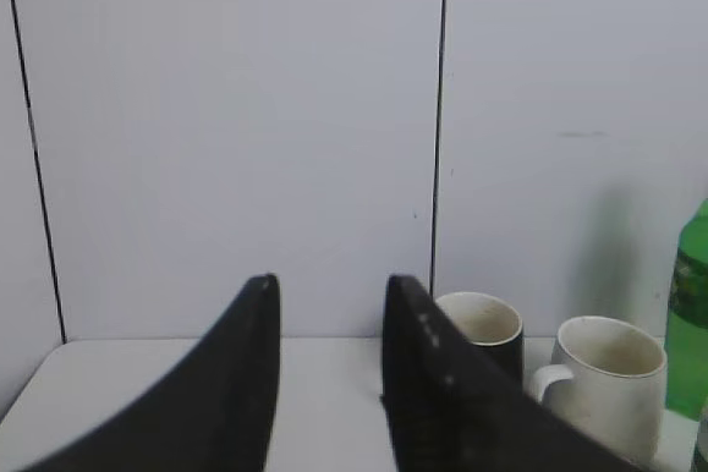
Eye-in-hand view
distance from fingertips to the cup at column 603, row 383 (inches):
17.3
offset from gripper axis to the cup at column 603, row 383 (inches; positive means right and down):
(8.6, 10.2)
